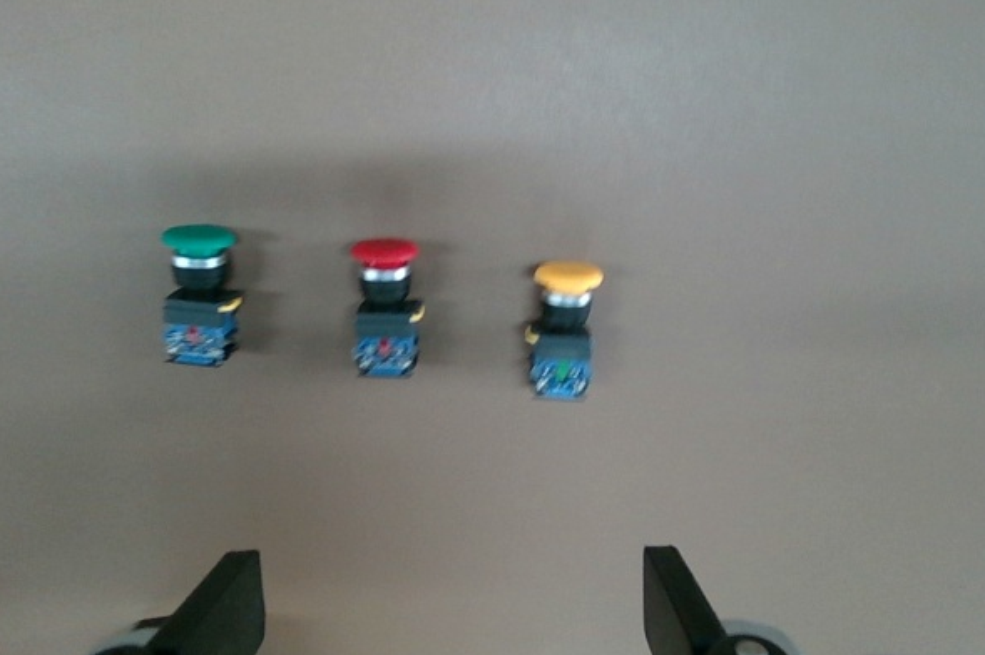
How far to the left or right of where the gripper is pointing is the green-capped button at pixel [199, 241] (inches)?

It comes to 6.1in left.

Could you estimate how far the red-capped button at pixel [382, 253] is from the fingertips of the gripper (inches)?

Around 9.3in to the red-capped button at pixel [382, 253].

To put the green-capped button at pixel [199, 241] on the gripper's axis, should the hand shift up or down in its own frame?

To aim directly at the green-capped button at pixel [199, 241], the end effector must shift, in its own frame, up.

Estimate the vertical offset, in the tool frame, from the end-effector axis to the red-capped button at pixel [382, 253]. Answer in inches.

In the gripper's own frame, the vertical correction needed to align with the red-capped button at pixel [382, 253] is 3.0in up.

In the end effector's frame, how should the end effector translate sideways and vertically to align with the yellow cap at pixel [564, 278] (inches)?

Aligning the claw with the yellow cap at pixel [564, 278] in the gripper frame takes 2.1in right and 2.4in up.

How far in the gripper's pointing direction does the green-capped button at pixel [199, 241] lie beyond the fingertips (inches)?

Roughly 8.4in ahead of the tips.

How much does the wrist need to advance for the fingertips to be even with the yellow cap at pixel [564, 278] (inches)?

8.7in or so.

